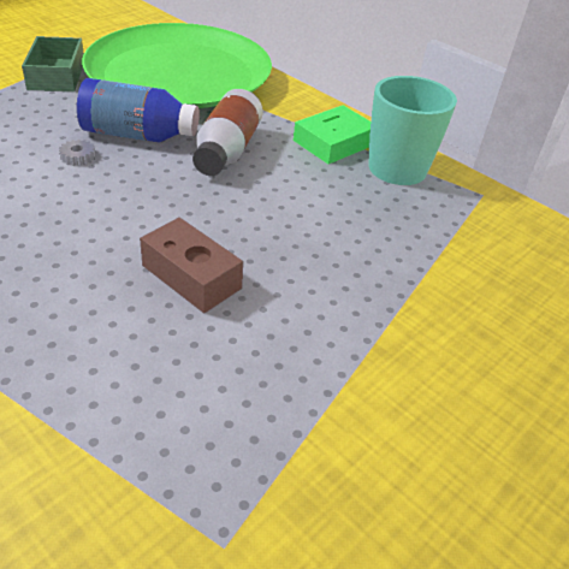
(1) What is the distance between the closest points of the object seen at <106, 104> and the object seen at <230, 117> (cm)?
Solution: 1.0
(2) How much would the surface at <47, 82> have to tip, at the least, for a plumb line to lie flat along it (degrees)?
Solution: 0
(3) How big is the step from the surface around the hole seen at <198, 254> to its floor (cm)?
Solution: 0.7
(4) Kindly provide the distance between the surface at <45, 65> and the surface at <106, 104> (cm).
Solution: 19.5
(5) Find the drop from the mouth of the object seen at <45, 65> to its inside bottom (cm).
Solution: 2.6
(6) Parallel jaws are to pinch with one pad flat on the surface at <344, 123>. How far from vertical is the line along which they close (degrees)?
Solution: 1
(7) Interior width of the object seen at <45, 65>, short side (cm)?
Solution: 4.8
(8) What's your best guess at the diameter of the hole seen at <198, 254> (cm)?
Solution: 2.0
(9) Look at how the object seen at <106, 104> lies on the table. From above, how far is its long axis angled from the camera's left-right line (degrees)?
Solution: 9
